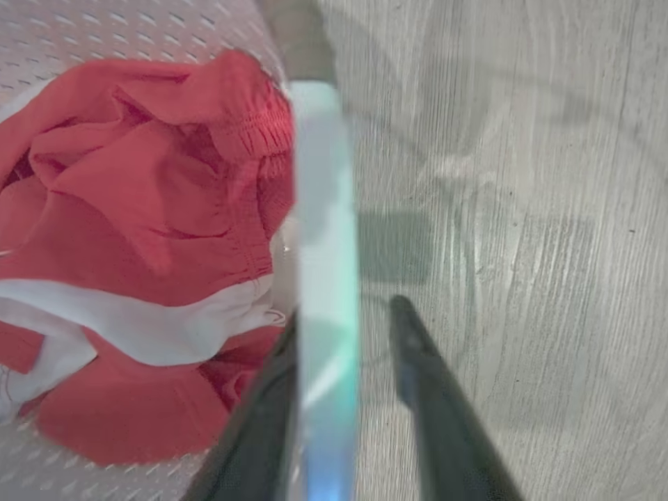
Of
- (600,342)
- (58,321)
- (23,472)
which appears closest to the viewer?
(58,321)

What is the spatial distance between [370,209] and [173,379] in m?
0.139

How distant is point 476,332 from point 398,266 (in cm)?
6.5

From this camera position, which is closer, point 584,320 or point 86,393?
point 86,393

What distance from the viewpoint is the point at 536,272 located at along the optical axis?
0.649 ft

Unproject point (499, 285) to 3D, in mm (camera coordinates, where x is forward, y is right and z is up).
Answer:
(203, 100, -21)

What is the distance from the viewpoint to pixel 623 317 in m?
0.193

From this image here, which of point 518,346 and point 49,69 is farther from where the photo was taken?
point 518,346

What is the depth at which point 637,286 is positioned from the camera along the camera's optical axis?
0.617 ft

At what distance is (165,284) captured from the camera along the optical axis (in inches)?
6.23

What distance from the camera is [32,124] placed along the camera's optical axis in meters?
0.163

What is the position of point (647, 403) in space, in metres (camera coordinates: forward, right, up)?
(0.199, 0.196, -0.096)

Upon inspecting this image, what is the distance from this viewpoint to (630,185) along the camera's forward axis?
0.587 feet

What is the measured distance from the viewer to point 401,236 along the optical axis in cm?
21.0

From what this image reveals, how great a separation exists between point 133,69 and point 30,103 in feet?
0.182

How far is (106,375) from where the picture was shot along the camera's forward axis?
0.571 feet

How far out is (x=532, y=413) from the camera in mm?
215

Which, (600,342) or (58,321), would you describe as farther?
(600,342)

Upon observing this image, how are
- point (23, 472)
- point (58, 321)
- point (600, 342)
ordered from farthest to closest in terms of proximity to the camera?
point (600, 342) > point (23, 472) > point (58, 321)

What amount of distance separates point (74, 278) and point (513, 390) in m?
0.243

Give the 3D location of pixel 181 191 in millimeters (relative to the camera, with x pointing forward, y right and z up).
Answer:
(161, -71, 28)

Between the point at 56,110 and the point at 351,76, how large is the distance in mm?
149
